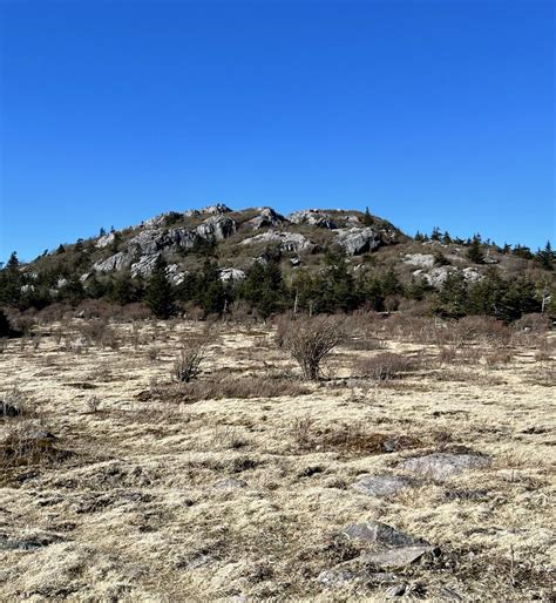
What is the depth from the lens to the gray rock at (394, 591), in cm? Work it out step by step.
Opposite edges: (385, 592), (405, 589)
Actual size across the line of sight ≈ 21.5 cm
Size in the image = √((405 − 385)² + (592 − 589)²) = 20 px
Focal length ≈ 510 px
Distance = focal length × actual size / size in the image = 510 × 21.5 / 20 = 548.2 cm
